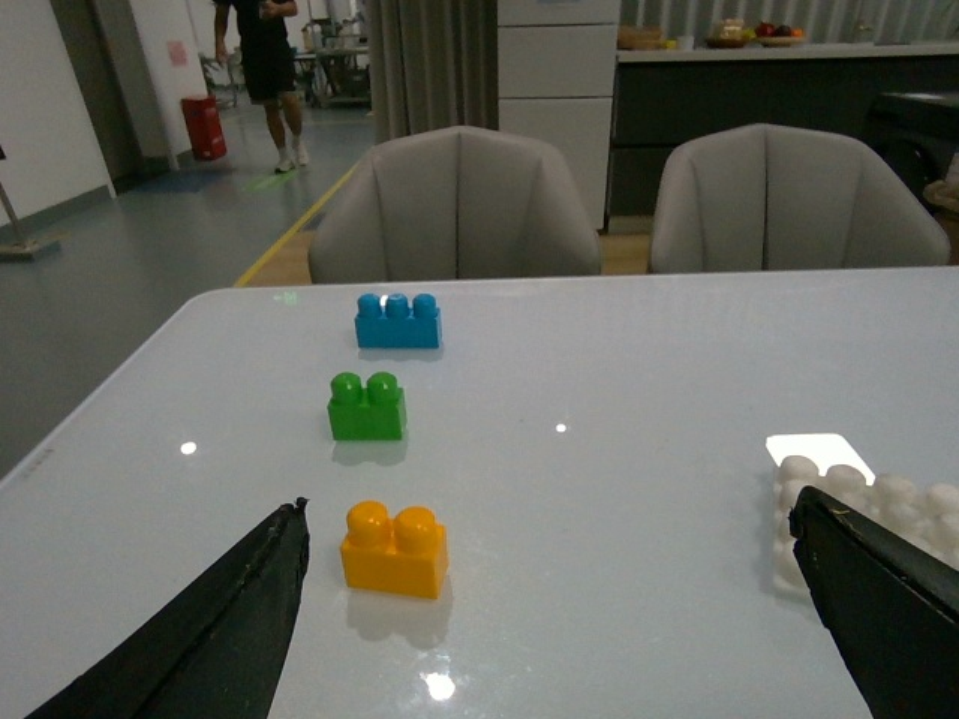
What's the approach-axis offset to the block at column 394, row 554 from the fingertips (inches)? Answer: 7.7 in.
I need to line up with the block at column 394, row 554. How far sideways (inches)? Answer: Left: 2.5 in.
